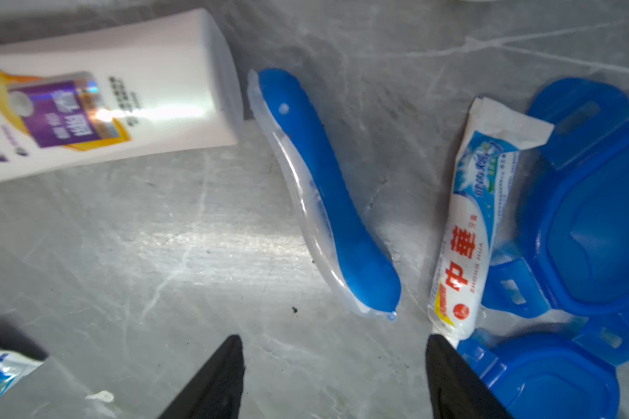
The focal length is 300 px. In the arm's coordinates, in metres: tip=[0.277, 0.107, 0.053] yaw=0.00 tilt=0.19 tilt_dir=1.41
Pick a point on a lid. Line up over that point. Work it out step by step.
Lid: at (554, 385)
Spot straight below the gripper: (335, 295)
Error right in the picture ≈ 0.112 m
Error up in the picture ≈ -0.058 m
Picture right, in the arm's axes = (cos(yaw), sin(yaw)) = (cos(0.00), sin(0.00)) = (1.000, 0.000)
Picture up, in the arm's axes = (-sin(yaw), cos(yaw)) = (0.000, 1.000)
Move = error right × picture right + error up × picture up = 0.112 × (1.000, 0.000) + (-0.058) × (0.000, 1.000) = (0.112, -0.058) m
New position = tip + move = (0.277, 0.107) + (0.112, -0.058) = (0.389, 0.049) m
Length of the move = √(0.112² + (-0.058)²) = 0.126 m
Lined up already (within 0.02 m)? 0.126 ≥ 0.02, so no
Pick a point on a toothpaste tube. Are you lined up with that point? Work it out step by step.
Toothpaste tube: at (501, 132)
Spot straight below the gripper: (335, 295)
Error right in the picture ≈ 0.064 m
Error up in the picture ≈ 0.061 m
Picture right, in the arm's axes = (cos(yaw), sin(yaw)) = (cos(0.00), sin(0.00)) = (1.000, 0.000)
Picture up, in the arm's axes = (-sin(yaw), cos(yaw)) = (0.000, 1.000)
Move = error right × picture right + error up × picture up = 0.064 × (1.000, 0.000) + 0.061 × (0.000, 1.000) = (0.064, 0.061) m
New position = tip + move = (0.277, 0.107) + (0.064, 0.061) = (0.341, 0.168) m
Length of the move = √(0.064² + 0.061²) = 0.088 m
Lined up (within 0.02 m)? 0.088 ≥ 0.02, so no
